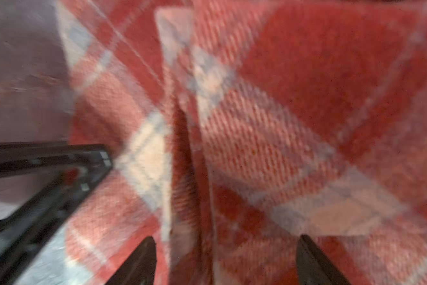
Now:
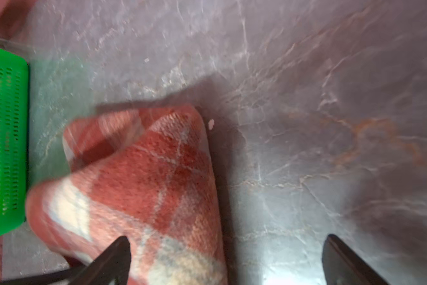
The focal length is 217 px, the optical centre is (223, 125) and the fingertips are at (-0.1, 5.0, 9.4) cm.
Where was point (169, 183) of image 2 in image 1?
[397, 75]
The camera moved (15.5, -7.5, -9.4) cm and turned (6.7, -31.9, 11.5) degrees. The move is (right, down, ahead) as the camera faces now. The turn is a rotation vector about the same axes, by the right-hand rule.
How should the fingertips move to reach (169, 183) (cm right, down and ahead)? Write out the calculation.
Same point in image 1: (397, 75)
Lens distortion: small
With the camera's turn undone = (397, 75) rotated by (-6.7, 31.9, -11.5) degrees = (760, -34)
Shift in x = 760 − 169 = 591 px
Pixels from centre = 760 − 223 = 537 px
Depth = (focal length × move right − pixels from centre × move ahead) ÷ shift = (217 × 15.5 − 537 × (-9.4)) ÷ 591 = (3363.5 − (-5047.8)) ÷ 591 = 8411.3 ÷ 591 = 14.2 cm
Right of the camera ≈ -3.5 cm
Down from the camera ≈ 3.6 cm
Offset = (right, down, depth) − fingertips = (-3.5, 3.6, 14.2) − (-0.1, 5.0, 9.4) = (-3.4, -1.4, 4.8) cm
Is that point where the fingertips would close? no
